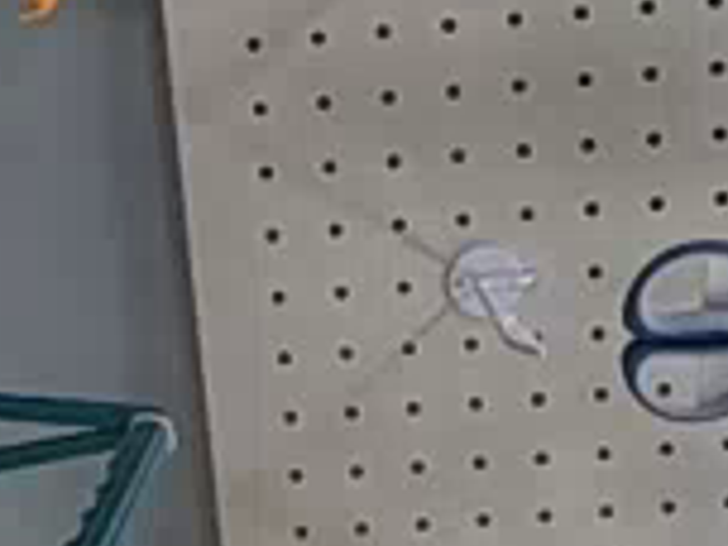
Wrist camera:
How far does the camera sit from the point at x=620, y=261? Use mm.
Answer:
I'd say 481 millimeters.
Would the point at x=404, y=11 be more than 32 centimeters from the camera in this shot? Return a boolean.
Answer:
true
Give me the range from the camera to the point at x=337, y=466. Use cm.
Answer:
The camera is 50.0 centimeters from the point at x=337, y=466.
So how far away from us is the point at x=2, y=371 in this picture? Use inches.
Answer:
About 20.7 inches.
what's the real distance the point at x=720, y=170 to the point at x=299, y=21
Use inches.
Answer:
Approximately 7.8 inches.
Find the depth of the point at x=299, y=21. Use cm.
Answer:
Around 45.8 centimeters.
